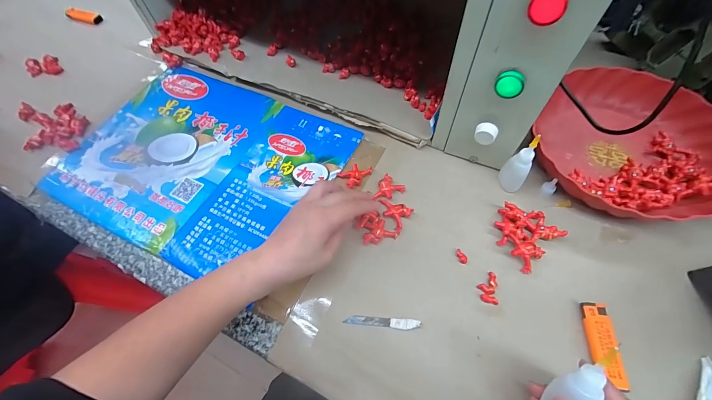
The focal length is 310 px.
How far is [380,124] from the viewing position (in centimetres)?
45.6

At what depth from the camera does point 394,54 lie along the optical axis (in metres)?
0.51

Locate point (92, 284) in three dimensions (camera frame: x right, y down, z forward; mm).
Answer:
(-802, 259, 936)

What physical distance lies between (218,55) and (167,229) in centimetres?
33.3

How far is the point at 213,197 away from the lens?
422 mm

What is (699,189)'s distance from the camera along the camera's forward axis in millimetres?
370

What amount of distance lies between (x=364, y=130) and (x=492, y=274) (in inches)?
10.65

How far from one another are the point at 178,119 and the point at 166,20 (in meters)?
0.21

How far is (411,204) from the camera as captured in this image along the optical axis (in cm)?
41.0

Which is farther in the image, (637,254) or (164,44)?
(164,44)

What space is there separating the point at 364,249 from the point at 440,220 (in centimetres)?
10.8

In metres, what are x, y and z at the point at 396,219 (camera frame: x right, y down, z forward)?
(0.052, 0.025, 0.390)

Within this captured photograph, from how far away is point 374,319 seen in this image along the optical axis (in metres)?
0.34

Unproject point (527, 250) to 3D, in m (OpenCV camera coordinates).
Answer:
(0.198, 0.058, 0.355)

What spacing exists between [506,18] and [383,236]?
0.842 ft

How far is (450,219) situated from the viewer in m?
0.40

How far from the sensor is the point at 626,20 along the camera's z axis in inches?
19.71

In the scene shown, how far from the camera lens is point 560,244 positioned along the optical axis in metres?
0.39

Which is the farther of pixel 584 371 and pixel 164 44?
pixel 164 44

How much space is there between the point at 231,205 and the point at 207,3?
432 mm

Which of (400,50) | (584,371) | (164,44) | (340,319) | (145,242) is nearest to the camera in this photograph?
(584,371)

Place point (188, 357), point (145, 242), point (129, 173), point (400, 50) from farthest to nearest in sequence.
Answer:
point (400, 50) > point (129, 173) > point (145, 242) > point (188, 357)

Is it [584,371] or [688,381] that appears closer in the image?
[584,371]
